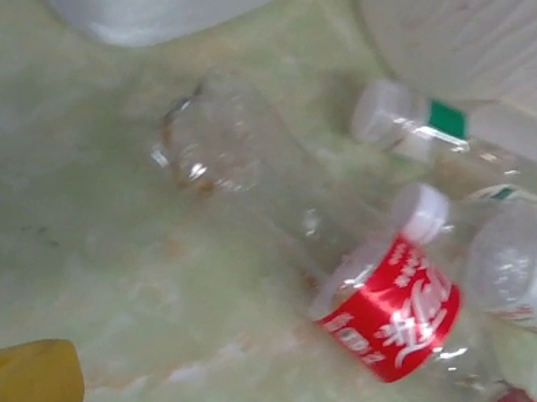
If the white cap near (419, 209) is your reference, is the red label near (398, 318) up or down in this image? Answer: down
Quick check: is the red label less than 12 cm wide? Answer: Yes.
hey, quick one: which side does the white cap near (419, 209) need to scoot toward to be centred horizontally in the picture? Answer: left
